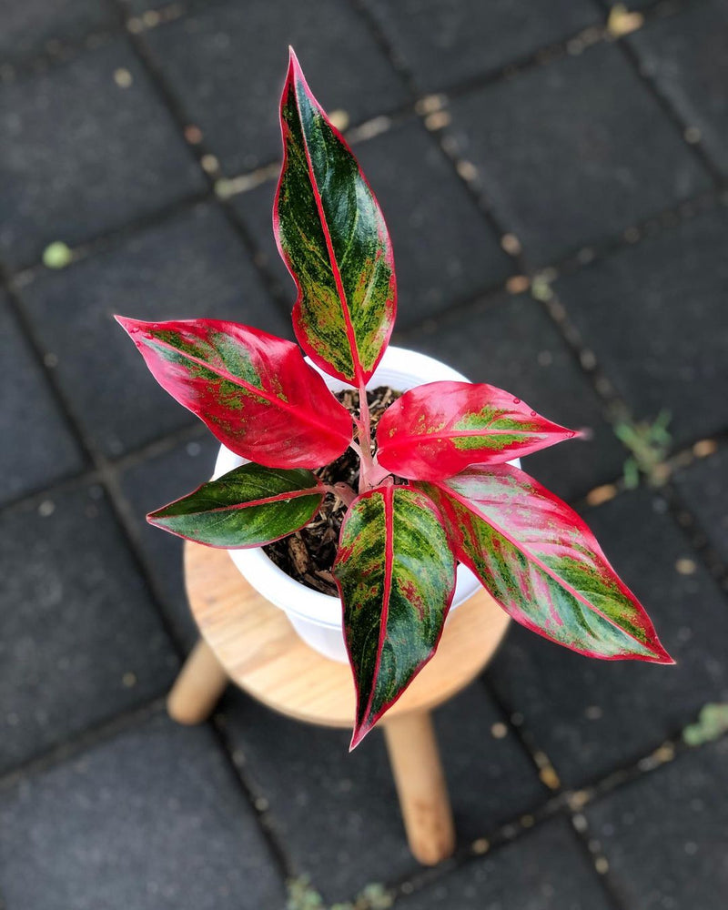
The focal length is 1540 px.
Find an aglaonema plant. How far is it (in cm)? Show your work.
Location: (407, 460)
Edge pixels: (281, 100), (598, 657)
Size in the image = √((598 - 281)² + (657 - 100)²) = 641 px
True size ≈ 28.1 cm
Distance from the camera = focal length · true size / size in the image = 1540 · 28.1 / 641 = 67.5 cm
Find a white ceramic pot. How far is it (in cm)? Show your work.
Location: (298, 595)
Edge pixels: (293, 625), (410, 352)
Size in the image = √((410 - 293)² + (625 - 352)²) = 297 px
True size ≈ 14.6 cm
Distance from the camera = focal length · true size / size in the image = 1540 · 14.6 / 297 = 75.7 cm
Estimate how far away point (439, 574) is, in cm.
67.1
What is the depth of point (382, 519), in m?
0.684
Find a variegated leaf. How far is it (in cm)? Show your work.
Location: (330, 241)
Edge pixels: (292, 53), (358, 383)
Size in the image = √((358 - 292)² + (383 - 53)²) = 337 px
True size ≈ 14.8 cm
Distance from the camera = focal length · true size / size in the image = 1540 · 14.8 / 337 = 67.6 cm
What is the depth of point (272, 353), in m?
0.673
